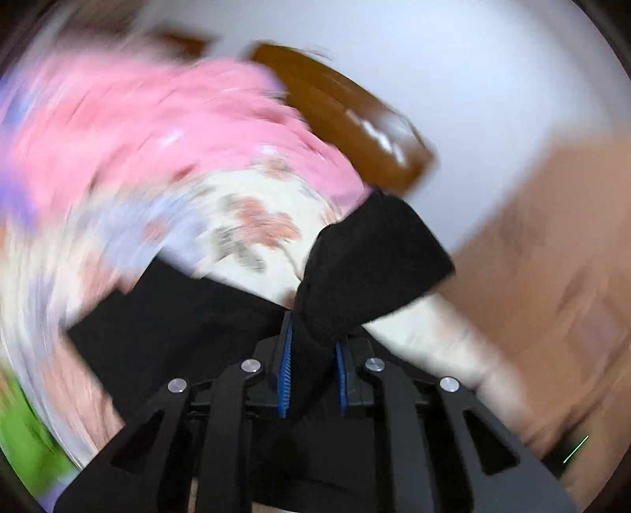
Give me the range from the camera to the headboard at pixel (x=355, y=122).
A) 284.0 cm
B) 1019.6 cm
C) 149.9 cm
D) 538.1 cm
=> C
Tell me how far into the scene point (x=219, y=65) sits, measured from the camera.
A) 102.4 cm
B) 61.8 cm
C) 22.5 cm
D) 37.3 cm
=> A
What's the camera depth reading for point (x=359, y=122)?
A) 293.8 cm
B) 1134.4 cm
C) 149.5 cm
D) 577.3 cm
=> C
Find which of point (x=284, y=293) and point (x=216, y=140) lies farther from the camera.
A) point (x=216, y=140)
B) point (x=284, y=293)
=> A
